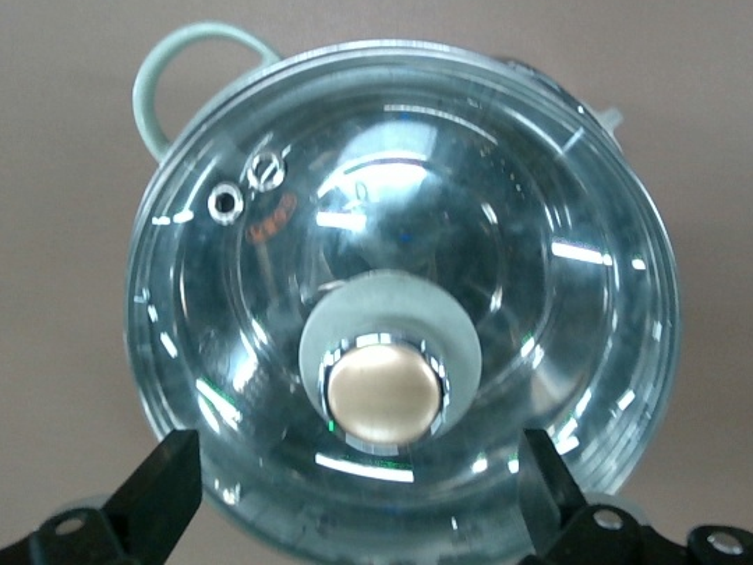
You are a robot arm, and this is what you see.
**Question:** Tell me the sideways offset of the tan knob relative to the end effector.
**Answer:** 0.7 centimetres to the right

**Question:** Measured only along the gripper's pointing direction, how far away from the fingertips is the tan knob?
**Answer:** 1.6 centimetres

